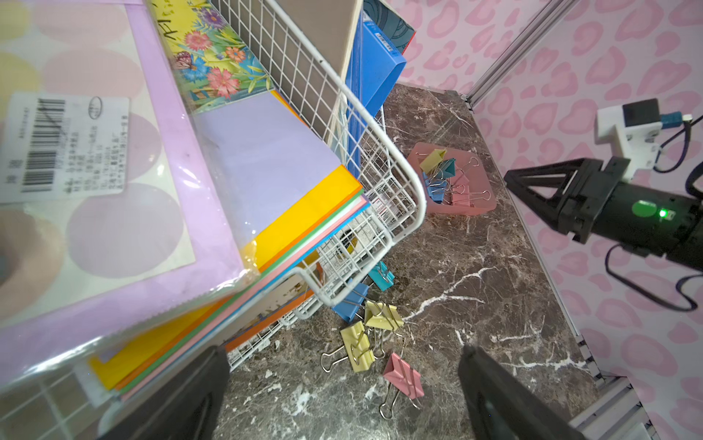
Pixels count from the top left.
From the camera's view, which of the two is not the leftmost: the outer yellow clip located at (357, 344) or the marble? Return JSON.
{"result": "the marble"}
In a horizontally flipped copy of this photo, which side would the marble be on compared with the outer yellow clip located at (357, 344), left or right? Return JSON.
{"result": "left"}
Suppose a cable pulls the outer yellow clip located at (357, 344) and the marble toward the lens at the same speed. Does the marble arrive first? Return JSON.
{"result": "no"}
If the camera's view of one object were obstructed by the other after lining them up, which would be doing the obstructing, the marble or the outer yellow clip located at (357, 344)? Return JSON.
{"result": "the outer yellow clip"}
